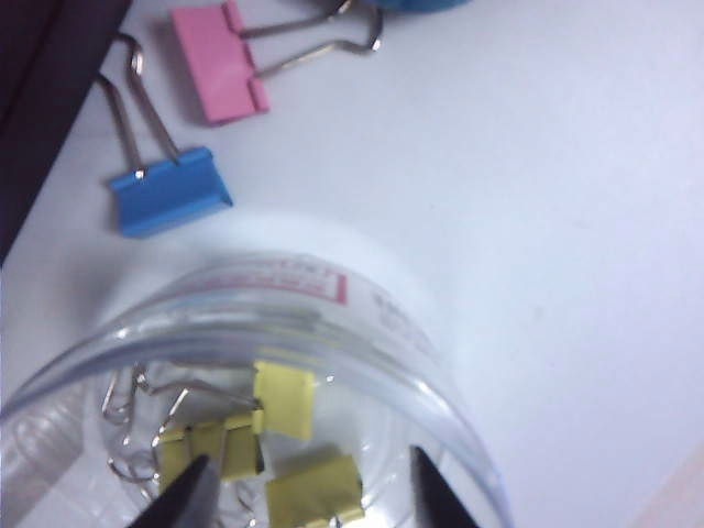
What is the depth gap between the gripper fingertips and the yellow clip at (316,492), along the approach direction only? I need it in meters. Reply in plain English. Moving straight along its axis, the tool tip reaches the level of the yellow clip at (316,492) after 0.024 meters.
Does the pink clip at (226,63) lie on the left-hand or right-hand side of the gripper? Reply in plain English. Aligning the TCP with the pink clip at (226,63) requires a shift to the left.
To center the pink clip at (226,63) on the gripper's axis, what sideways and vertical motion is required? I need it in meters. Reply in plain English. The alignment correction needed for the pink clip at (226,63) in gripper coordinates is 0.022 meters to the left and 0.064 meters up.
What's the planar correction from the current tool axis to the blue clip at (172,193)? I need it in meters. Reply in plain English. Aligning the claw with the blue clip at (172,193) in the gripper frame takes 0.036 meters to the left and 0.037 meters up.
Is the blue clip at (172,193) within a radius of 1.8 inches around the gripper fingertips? No
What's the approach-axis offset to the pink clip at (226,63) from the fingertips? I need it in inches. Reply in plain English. The forward offset of the pink clip at (226,63) from the gripper's fingertips along the gripper's axis is 2.3 inches.
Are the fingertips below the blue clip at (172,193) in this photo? Yes.
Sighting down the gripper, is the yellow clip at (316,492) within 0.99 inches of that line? No
